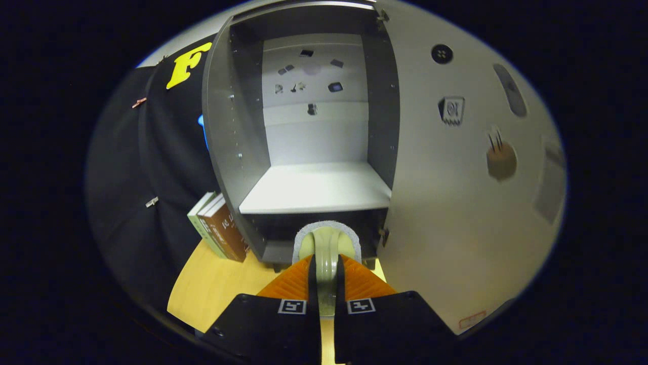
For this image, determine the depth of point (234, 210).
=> ~12.2in
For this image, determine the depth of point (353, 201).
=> ~13.9in
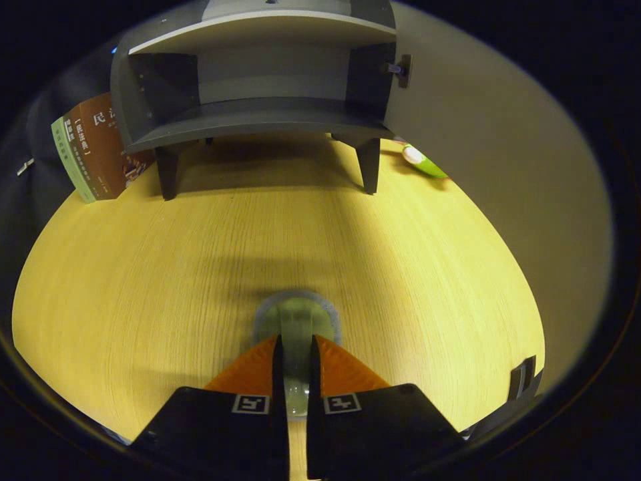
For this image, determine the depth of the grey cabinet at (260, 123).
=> ~7.7in
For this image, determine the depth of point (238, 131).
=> ~7.8in
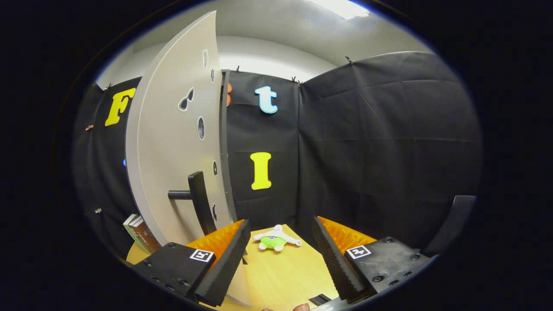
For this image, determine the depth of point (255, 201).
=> ~47.2in
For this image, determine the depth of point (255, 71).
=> ~46.0in
